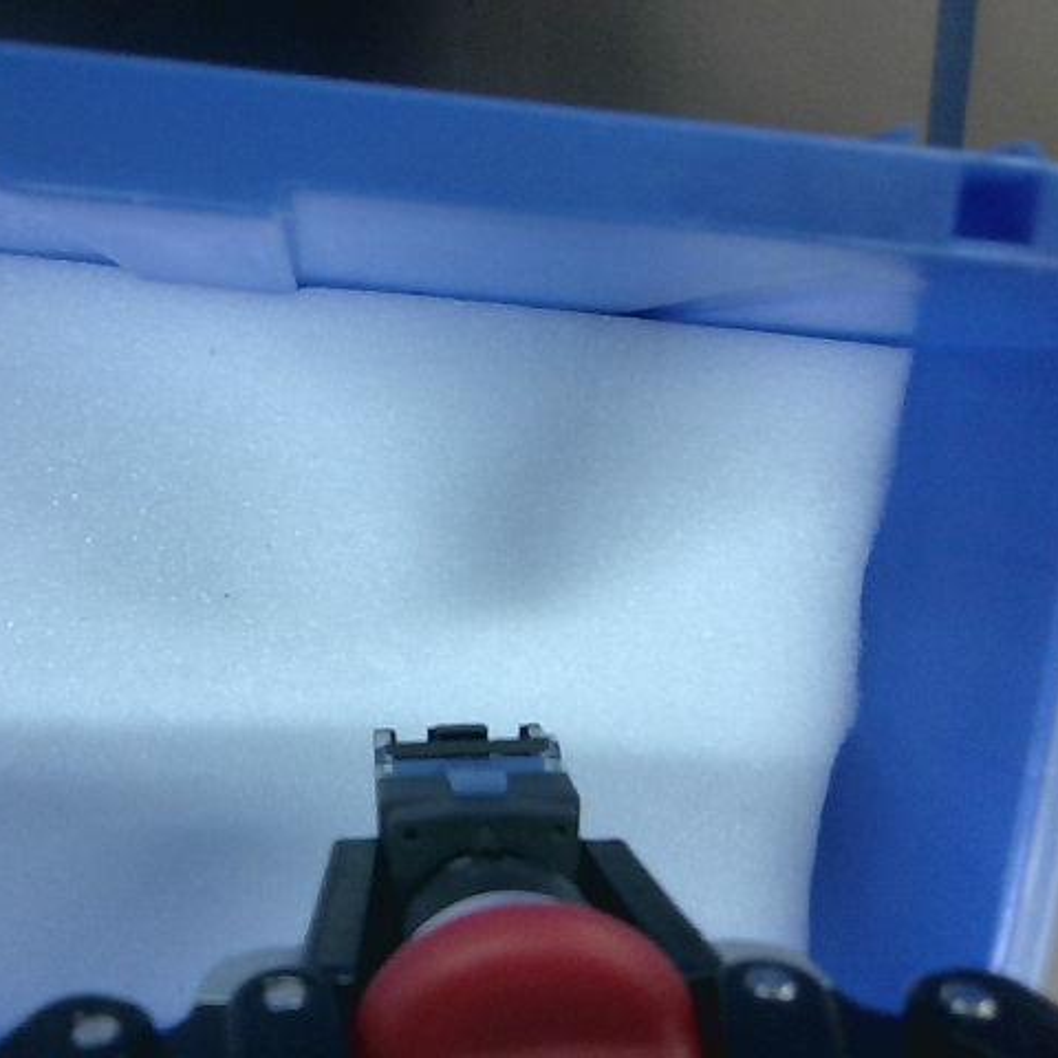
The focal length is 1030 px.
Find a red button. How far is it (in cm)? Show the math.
Position in the image: (525, 979)
Edges: (373, 980), (682, 980)
Span in pixels = 682 - 373 = 309 px
Physical span ≈ 3.5 cm
Depth = focal length · physical span / span in pixels = 1030 · 3.5 / 309 = 11.7 cm
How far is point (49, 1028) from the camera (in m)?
0.104
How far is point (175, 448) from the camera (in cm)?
21.9
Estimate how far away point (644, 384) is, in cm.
22.9
